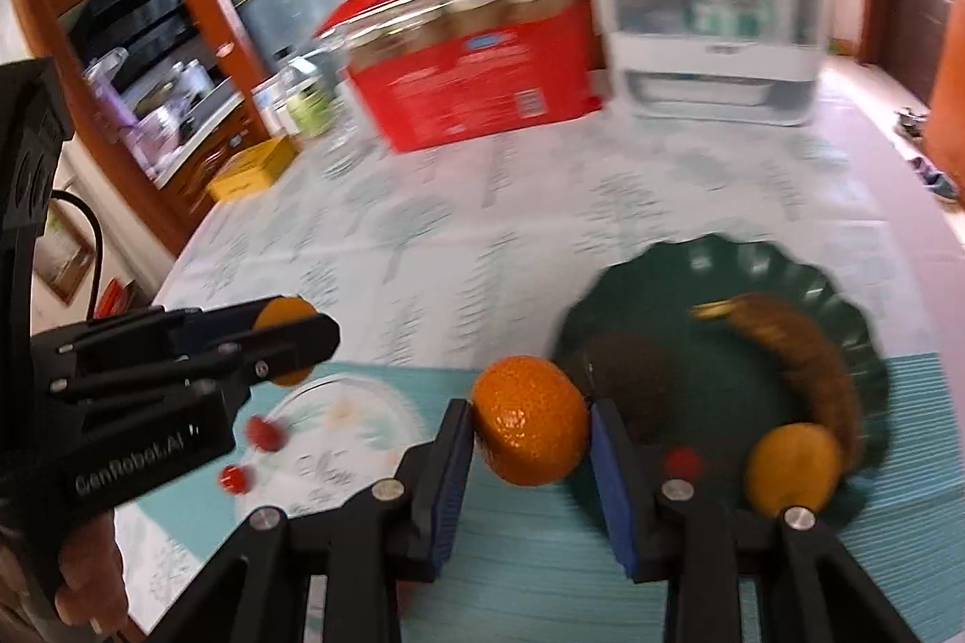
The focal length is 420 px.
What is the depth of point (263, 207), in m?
0.565
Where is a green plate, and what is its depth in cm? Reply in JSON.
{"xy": [713, 391], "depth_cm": 24.8}
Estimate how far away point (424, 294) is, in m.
0.367
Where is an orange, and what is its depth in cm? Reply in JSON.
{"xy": [530, 412], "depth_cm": 11.3}
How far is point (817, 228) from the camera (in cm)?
31.1
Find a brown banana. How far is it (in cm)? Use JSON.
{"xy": [815, 369], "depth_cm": 21.0}
